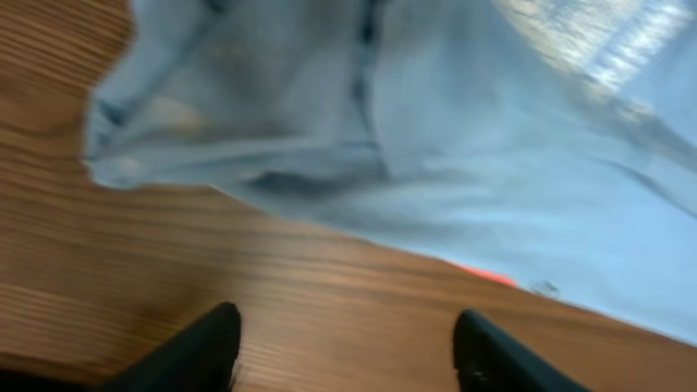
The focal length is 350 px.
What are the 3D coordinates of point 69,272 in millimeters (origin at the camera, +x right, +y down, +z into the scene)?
(-154, 41, 191)

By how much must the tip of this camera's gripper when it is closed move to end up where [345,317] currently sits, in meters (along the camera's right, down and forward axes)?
(-0.002, 0.038, 0.116)

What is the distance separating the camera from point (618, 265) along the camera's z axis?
19.6 cm

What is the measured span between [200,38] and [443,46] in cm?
9.5

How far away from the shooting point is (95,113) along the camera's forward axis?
150 mm

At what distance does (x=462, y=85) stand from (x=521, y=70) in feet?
0.080

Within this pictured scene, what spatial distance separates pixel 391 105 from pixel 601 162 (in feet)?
0.343

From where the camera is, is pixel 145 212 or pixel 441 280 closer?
pixel 145 212

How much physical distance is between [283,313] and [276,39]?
0.486ft

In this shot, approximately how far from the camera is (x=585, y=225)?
0.182 meters

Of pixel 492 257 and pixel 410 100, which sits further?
pixel 492 257

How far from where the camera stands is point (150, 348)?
0.222 m

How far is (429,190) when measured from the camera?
0.167 m

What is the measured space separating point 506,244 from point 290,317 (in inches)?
5.11

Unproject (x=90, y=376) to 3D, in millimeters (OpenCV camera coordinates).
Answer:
(-173, 120, 233)

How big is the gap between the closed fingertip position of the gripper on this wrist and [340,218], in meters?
0.084

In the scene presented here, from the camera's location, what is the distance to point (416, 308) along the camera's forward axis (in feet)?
0.686

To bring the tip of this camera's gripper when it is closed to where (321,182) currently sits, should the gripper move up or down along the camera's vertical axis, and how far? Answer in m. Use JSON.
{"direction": "up", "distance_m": 0.041}

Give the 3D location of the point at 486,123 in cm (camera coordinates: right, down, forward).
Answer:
(5.9, -3.2, 15.3)

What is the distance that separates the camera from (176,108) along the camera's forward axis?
0.492 feet

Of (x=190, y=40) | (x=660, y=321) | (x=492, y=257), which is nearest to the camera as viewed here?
(x=190, y=40)

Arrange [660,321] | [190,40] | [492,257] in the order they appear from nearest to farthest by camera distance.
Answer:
[190,40] < [492,257] < [660,321]

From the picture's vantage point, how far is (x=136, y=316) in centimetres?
20.8

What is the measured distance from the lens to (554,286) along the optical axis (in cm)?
20.3

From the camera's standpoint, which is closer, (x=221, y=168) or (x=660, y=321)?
(x=221, y=168)

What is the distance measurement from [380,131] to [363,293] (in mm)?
97

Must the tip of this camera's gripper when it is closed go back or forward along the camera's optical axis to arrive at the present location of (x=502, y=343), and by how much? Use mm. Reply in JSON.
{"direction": "back", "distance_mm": 24}
